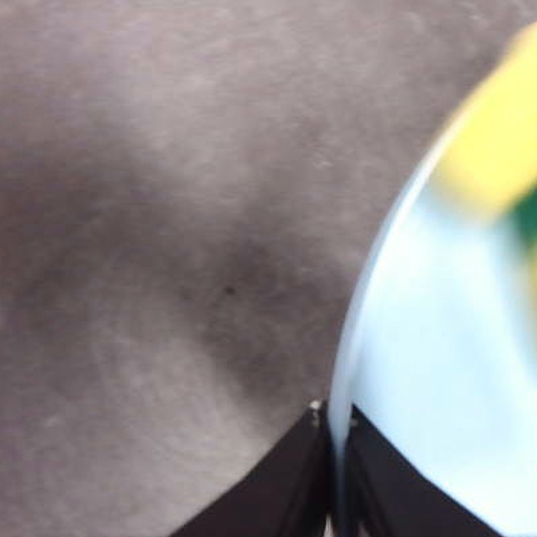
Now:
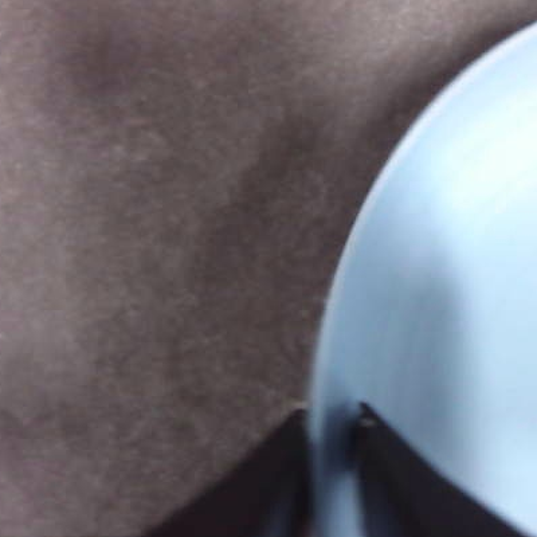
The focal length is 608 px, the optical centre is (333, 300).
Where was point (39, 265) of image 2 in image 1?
out of view
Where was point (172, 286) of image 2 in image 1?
out of view
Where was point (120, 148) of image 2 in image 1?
out of view
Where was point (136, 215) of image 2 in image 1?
out of view
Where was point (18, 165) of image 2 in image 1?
out of view
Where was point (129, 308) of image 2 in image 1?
out of view
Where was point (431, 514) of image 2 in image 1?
on the gripper
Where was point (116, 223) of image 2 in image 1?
out of view
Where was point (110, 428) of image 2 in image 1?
out of view
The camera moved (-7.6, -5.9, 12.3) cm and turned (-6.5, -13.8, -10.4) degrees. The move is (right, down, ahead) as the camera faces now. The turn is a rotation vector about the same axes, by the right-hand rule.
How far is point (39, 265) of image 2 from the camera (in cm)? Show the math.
In image 1: out of view, so can't triangulate
Depth ≈ 15.5 cm
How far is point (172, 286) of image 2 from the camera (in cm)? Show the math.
In image 1: out of view, so can't triangulate
Depth ≈ 15.6 cm
